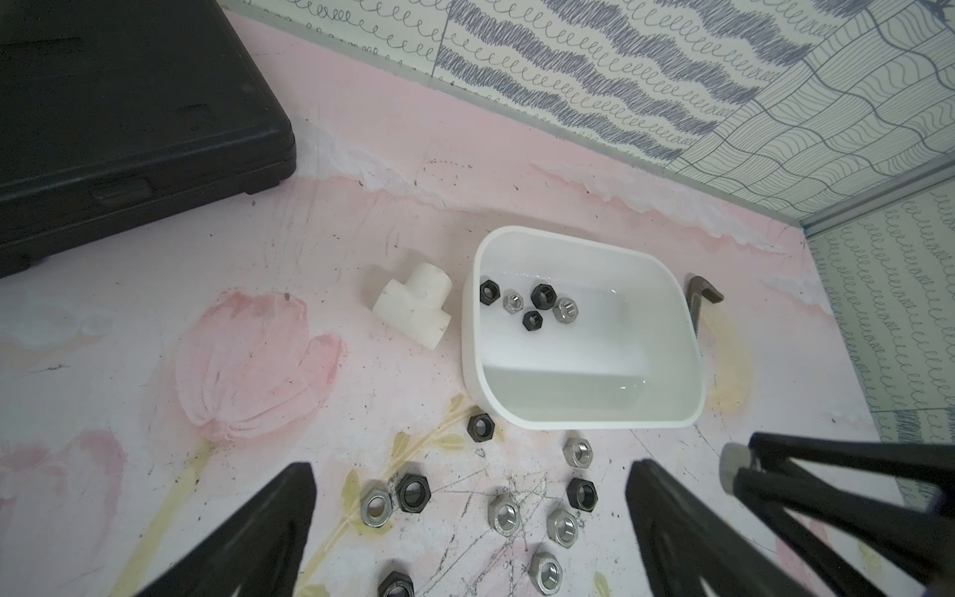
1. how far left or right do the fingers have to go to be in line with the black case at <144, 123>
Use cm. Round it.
23cm to the left.
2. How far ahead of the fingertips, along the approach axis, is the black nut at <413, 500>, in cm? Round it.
10cm.
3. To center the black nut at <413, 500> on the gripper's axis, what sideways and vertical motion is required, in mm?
46mm to the left, 160mm down.
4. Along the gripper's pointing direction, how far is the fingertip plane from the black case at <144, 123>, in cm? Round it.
19cm.
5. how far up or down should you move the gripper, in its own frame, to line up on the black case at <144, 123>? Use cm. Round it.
8cm up.
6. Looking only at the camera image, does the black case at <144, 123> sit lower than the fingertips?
No.
